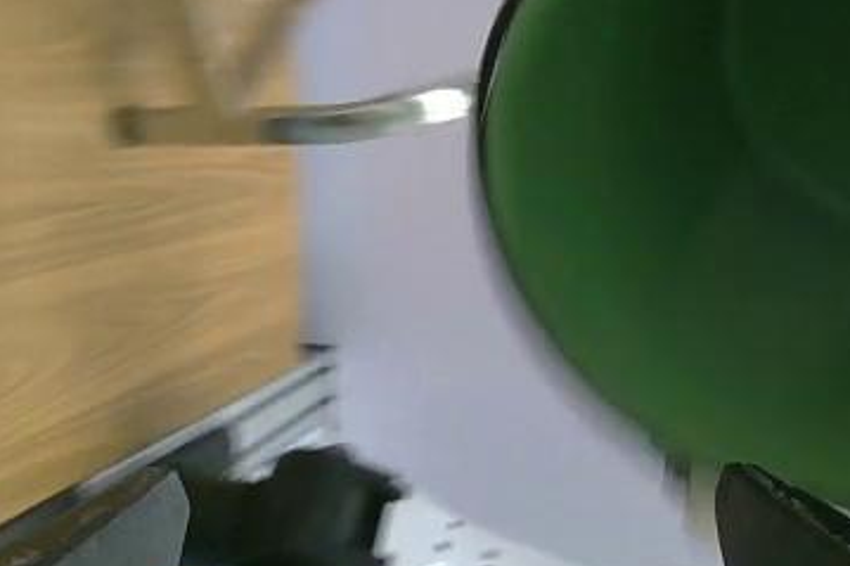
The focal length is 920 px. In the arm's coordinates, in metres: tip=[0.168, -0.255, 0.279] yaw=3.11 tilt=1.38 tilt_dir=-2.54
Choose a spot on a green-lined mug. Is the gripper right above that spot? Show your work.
Green-lined mug: at (825, 306)
Spot straight below the gripper: left of the image
Gap right in the image ≈ 0.064 m
Gap up in the image ≈ 0.017 m
Image right, in the arm's axes = (cos(yaw), sin(yaw)) = (cos(3.11), sin(3.11)) = (-1.000, 0.032)
Image up, in the arm's axes = (-sin(yaw), cos(yaw)) = (-0.032, -1.000)
Move = gap right * image right + gap up * image up = 0.064 * (-1.000, 0.032) + 0.017 * (-0.032, -1.000) = (-0.065, -0.015) m
Target = tip + move = (0.168, -0.255) + (-0.065, -0.015) = (0.103, -0.270) m
Distance to move = sqrt((-0.065)^2 + (-0.015)^2) = 0.067 m
Lined up (within 0.02 m)? 0.067 >= 0.02, so no
